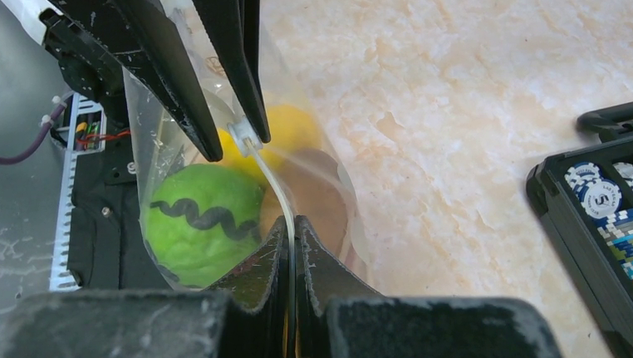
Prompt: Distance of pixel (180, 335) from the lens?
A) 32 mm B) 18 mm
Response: A

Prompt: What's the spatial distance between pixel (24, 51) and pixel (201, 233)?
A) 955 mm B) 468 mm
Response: B

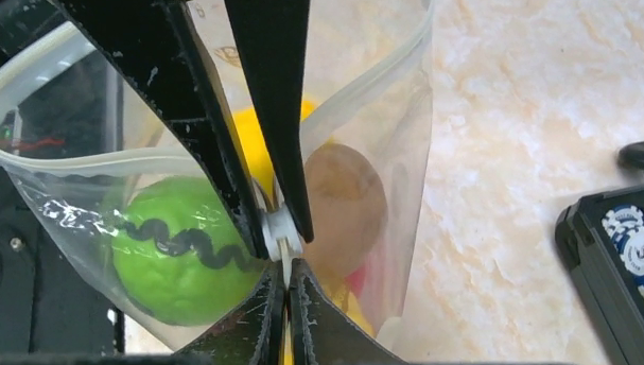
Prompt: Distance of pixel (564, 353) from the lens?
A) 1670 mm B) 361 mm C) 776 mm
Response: B

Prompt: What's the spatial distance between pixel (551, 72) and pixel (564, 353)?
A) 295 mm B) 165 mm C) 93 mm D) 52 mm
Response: A

